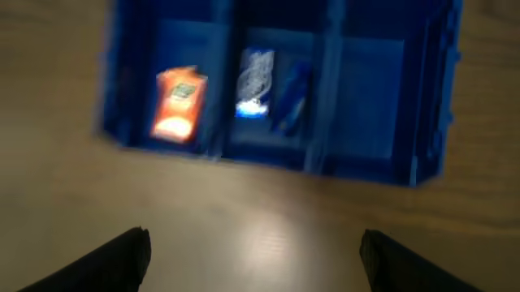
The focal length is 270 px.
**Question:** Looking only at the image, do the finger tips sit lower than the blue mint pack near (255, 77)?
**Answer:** Yes.

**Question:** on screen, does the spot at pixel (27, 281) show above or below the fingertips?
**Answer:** Below.

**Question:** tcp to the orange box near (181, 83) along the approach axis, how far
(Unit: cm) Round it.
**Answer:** 18 cm.

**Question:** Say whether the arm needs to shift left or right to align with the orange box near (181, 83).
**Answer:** Left.

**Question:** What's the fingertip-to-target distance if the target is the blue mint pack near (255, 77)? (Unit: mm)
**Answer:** 208 mm.

